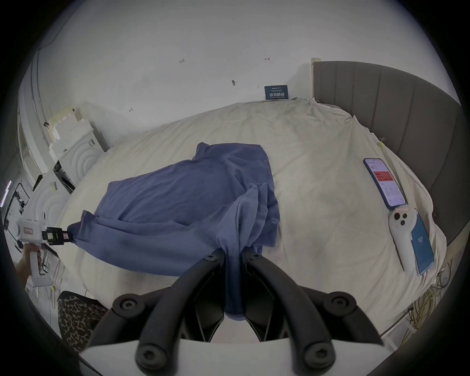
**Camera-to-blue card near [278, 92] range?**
85.5 centimetres

